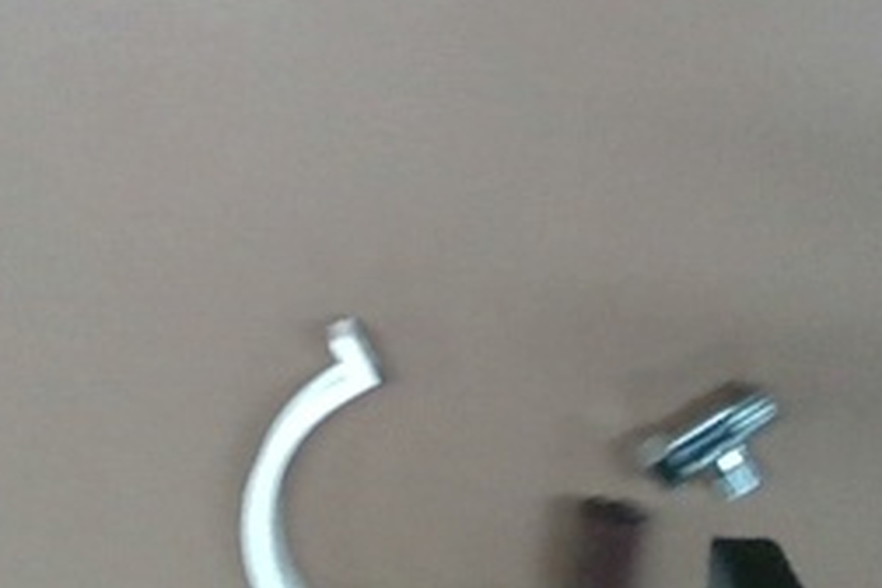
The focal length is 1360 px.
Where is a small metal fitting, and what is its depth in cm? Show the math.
Location: (712, 435)
Edge pixels: (696, 478), (719, 390)
Apparent size = √((719 - 696)² + (478 - 390)²) = 91 px
True size ≈ 4.0 cm
Distance from the camera = focal length · true size / apparent size = 1360 · 4.0 / 91 = 59.8 cm
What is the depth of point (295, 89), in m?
0.60
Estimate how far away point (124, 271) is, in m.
0.61
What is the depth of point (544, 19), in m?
0.59
